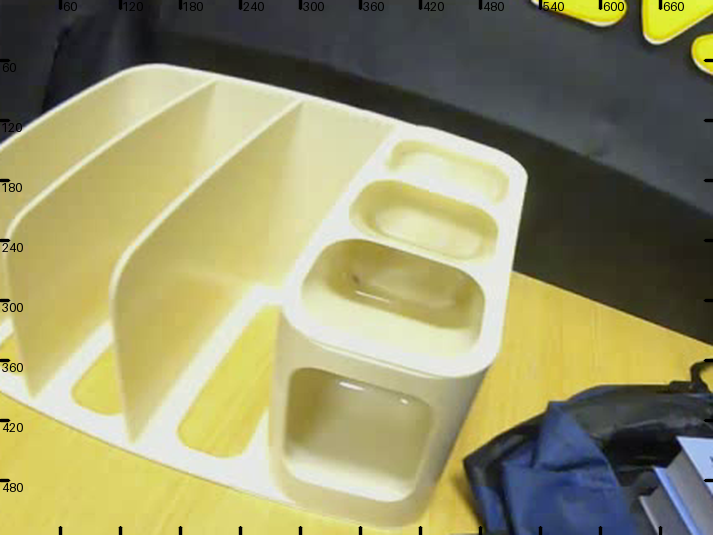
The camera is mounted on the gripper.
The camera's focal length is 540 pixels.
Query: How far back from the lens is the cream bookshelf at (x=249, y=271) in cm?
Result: Close to 45.8 cm.
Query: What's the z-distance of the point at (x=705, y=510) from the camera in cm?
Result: It's about 23.5 cm away.
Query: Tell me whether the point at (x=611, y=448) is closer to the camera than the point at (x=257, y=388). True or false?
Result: true
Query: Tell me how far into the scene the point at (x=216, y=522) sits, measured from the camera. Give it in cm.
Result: 26.4 cm.
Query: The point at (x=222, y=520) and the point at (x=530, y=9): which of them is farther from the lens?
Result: The point at (x=530, y=9) is more distant.
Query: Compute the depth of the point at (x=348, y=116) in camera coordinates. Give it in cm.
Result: Approximately 39.1 cm.
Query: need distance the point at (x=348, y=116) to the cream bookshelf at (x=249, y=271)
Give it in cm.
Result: Straight line: 16.5 cm.
